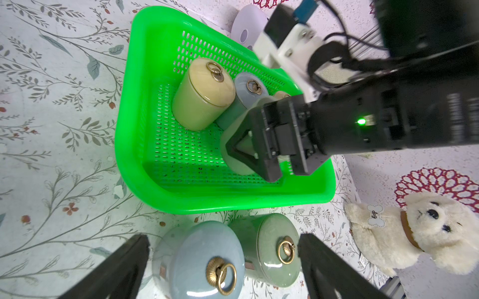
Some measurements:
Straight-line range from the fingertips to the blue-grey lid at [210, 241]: seventy-eight millimetres.
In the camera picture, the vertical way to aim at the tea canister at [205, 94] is up.
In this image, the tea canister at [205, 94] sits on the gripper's left.
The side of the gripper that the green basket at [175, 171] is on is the left.
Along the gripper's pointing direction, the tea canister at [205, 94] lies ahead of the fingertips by one hundred seventy-two millimetres.
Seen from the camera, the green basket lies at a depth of two hundred fifty-six millimetres.
